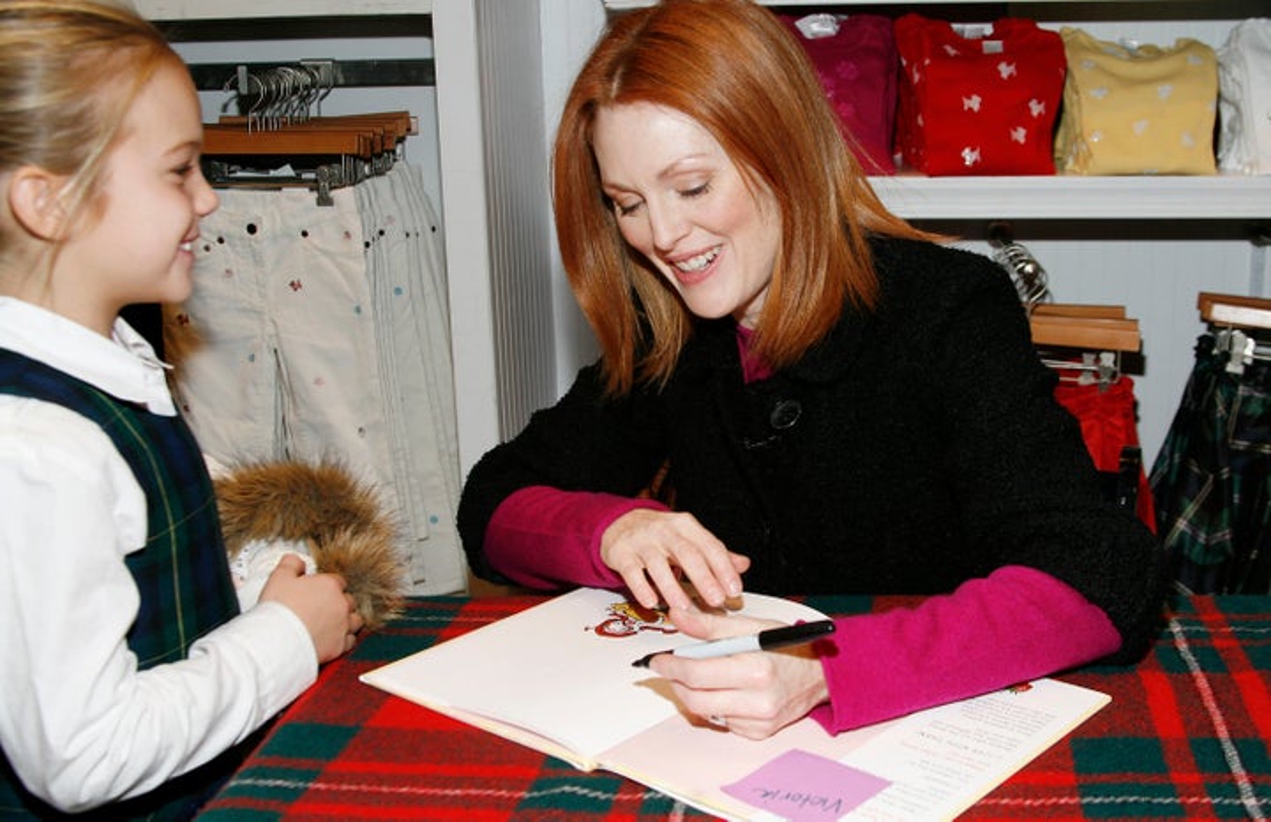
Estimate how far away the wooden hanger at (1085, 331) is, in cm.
239.1
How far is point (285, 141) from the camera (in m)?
2.46
